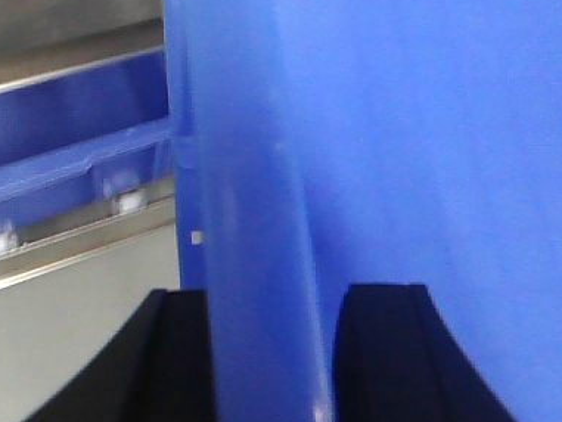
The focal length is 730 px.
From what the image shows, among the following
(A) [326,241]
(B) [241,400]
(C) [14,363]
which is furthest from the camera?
(C) [14,363]

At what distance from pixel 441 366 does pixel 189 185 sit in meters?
0.045

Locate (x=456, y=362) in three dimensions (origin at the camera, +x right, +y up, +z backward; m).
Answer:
(0.021, -0.018, -0.091)

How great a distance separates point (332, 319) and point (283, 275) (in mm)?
134

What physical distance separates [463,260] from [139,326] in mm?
194

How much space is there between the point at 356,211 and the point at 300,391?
17.6 centimetres

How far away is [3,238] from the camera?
0.916 meters

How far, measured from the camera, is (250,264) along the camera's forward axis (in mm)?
96

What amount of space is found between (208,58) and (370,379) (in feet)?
0.172

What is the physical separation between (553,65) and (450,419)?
25.7 cm

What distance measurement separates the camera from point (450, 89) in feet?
0.964

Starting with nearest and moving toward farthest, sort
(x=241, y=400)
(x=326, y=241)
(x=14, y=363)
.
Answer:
(x=241, y=400)
(x=326, y=241)
(x=14, y=363)

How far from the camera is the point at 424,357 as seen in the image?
3.60 inches

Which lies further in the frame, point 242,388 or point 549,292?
point 549,292

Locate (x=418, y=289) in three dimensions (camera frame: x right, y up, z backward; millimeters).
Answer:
(19, -11, -107)

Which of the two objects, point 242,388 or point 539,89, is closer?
point 242,388

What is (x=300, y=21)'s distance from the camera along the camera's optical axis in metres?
0.287

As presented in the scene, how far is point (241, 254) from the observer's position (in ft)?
0.319

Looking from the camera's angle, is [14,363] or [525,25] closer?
[525,25]

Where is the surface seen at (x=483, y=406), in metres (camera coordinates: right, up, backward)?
(0.022, -0.021, -0.084)

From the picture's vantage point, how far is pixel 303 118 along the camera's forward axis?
10.46 inches

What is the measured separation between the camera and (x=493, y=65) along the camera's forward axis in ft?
0.988

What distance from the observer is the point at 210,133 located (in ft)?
0.347
